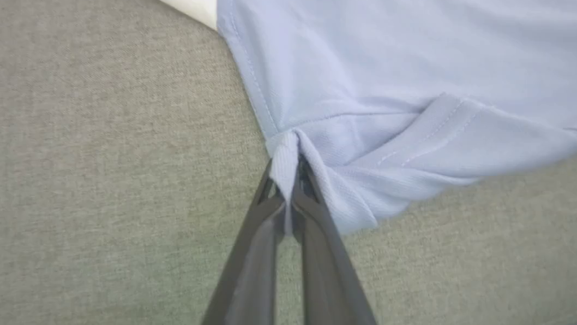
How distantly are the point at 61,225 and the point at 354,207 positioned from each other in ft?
0.46

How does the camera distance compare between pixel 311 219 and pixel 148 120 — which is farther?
pixel 148 120

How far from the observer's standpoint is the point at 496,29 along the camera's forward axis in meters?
0.15

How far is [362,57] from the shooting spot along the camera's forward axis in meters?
0.15

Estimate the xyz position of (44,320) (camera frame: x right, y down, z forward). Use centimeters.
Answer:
(-11.6, 7.5, 12.0)

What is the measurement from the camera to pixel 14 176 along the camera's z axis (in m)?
0.12

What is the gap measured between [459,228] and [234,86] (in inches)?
5.44

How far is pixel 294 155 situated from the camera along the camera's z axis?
0.10 meters

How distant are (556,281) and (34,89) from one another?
0.30m

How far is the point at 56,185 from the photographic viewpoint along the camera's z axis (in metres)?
0.13

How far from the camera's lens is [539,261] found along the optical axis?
14.0 centimetres

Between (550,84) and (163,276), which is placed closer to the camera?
(163,276)

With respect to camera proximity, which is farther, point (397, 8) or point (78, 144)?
point (397, 8)

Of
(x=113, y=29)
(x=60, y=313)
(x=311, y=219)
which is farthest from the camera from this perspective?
(x=113, y=29)

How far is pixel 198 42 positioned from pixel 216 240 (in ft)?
0.35

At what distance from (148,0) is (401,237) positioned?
0.636ft

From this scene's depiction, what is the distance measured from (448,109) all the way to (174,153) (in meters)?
0.14

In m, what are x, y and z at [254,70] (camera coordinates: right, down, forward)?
(-0.019, -0.050, 0.141)

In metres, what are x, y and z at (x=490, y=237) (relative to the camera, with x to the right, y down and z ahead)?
(0.103, 0.039, 0.140)

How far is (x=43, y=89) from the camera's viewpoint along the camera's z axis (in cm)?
13.4

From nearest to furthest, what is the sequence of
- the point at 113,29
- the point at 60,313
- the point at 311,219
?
the point at 311,219 < the point at 60,313 < the point at 113,29

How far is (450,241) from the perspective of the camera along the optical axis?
13.9 cm

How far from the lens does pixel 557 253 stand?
142 mm
